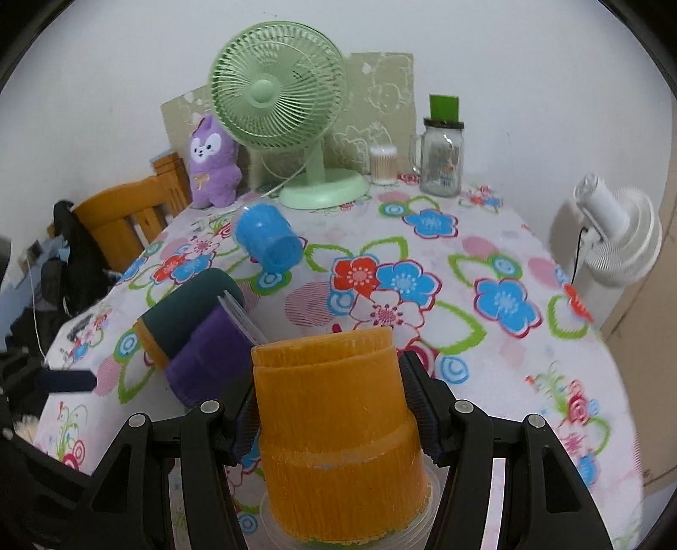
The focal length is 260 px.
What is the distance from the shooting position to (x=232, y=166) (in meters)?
0.484

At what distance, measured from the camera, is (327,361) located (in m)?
0.072

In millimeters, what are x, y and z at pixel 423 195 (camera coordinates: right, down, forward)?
(160, -174, 439)

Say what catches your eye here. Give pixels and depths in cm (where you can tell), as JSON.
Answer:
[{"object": "worktop", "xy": [486, 359], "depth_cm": 19.1}, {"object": "white fan", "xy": [613, 237]}, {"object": "purple plush toy", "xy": [211, 165], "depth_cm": 45.7}, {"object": "wooden chair", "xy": [127, 215], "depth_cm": 61.9}, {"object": "handle", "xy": [415, 154]}, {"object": "orange cup", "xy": [338, 427], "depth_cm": 6.7}]

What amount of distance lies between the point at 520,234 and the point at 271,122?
0.408 metres

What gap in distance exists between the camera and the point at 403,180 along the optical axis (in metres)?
0.506

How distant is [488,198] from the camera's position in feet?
1.380

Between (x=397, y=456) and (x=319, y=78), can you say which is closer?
(x=397, y=456)

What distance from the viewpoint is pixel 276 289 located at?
0.289 meters

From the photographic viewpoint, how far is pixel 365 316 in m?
0.245

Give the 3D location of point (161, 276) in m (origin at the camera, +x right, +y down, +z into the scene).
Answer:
(-0.277, -0.021, 0.347)

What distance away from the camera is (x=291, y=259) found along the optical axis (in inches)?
12.20

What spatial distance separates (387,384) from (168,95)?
75.5 centimetres

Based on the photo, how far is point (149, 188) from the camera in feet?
1.782

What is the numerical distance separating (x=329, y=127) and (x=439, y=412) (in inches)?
14.97

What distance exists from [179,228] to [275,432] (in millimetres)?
538

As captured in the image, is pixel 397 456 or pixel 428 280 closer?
pixel 397 456

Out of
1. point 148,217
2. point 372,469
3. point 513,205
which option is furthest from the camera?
point 148,217
